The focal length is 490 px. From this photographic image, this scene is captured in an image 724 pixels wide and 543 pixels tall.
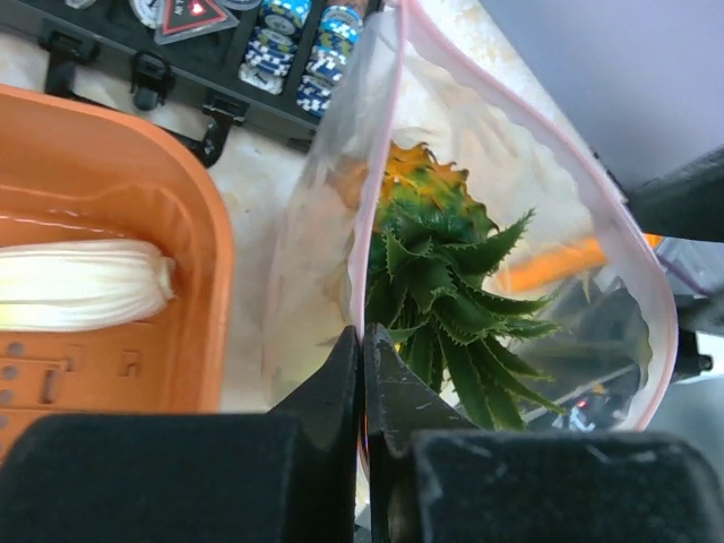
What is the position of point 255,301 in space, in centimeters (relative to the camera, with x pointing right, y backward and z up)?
(-9.1, -41.6, -2.5)

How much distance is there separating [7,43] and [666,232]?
0.479m

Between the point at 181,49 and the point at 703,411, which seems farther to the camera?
the point at 703,411

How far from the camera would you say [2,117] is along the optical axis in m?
0.241

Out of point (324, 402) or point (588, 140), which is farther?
point (588, 140)

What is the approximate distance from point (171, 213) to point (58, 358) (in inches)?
5.39

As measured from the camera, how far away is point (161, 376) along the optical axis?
356 millimetres

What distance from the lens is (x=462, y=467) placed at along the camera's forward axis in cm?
3.1

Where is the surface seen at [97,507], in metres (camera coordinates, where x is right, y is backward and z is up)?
(-0.016, -0.030, -0.015)

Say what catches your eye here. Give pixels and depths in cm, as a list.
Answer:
- orange tub [48,125]: 24.5 cm

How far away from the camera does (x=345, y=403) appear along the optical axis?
3.44 inches

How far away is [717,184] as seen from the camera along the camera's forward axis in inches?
5.91

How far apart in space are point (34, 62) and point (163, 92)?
4.30 inches

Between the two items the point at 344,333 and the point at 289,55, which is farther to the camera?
the point at 289,55

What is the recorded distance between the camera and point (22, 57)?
0.391 m

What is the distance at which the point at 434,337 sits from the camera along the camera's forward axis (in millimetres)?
179

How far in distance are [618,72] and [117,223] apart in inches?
24.29

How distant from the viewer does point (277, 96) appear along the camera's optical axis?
1.356 ft
